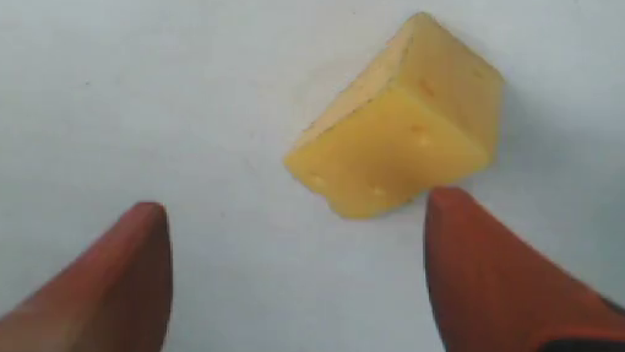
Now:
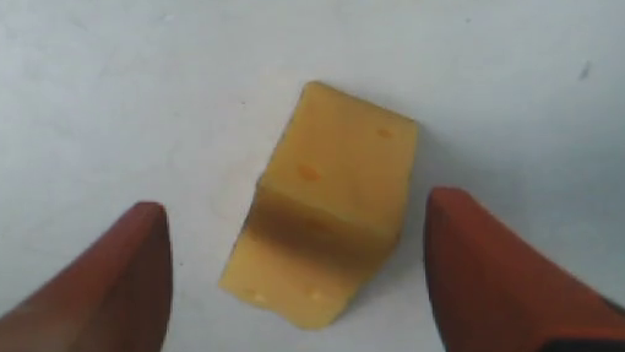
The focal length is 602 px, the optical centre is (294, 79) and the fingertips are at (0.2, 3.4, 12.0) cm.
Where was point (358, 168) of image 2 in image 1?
[461, 95]
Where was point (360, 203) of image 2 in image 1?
[464, 124]
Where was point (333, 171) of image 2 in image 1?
[444, 92]
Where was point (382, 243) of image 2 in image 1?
[477, 161]
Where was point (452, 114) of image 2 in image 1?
[533, 73]
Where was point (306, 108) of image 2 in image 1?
[420, 33]
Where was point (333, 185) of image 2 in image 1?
[444, 103]
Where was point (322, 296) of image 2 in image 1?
[384, 192]
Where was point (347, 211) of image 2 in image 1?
[453, 127]
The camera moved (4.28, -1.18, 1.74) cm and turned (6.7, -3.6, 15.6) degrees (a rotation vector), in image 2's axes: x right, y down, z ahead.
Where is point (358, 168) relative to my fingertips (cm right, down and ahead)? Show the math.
In image 1: (461, 95)
Lens distortion: small
Without the rotation = (461, 95) rotated by (-6.7, 3.6, -15.6) degrees = (511, 114)
Disparity in x = 511 - 358 = 153 px
Pixels from centre = 511 - 294 = 217 px
Depth = (focal length × move right - pixels from centre × move ahead) / disparity = (602 × 4.28 - 217 × 1.74) / 153 = (2576.56 - 377.58) / 153 = 2198.98 / 153 = 14.4 cm
Right of the camera = (x - centre x) × depth / focal length = (358 - 294) × 14.4 / 602 = 1.5 cm
Down from the camera = (y - centre y) × depth / focal length = (168 - 79) × 14.4 / 602 = 2.1 cm
Offset = (right, down, depth) - fingertips = (1.5, 2.1, 14.4) - (0.2, 3.4, 12.0) = (1.3, -1.3, 2.4) cm
Would the fingertips close on that exact spot? no
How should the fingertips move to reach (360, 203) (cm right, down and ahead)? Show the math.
In image 1: (464, 124)
Lens distortion: small
Without the rotation = (464, 124) rotated by (-6.7, 3.6, -15.6) degrees = (523, 142)
Disparity in x = 523 - 360 = 163 px
Pixels from centre = 523 - 294 = 229 px
Depth = (focal length × move right - pixels from centre × move ahead) / disparity = (602 × 4.28 - 229 × 1.74) / 163 = (2576.56 - 398.46) / 163 = 2178.1 / 163 = 13.4 cm
Right of the camera = (x - centre x) × depth / focal length = (360 - 294) × 13.4 / 602 = 1.5 cm
Down from the camera = (y - centre y) × depth / focal length = (203 - 79) × 13.4 / 602 = 2.8 cm
Offset = (right, down, depth) - fingertips = (1.5, 2.8, 13.4) - (0.2, 3.4, 12.0) = (1.3, -0.6, 1.4) cm
Would the fingertips close on that exact spot? no
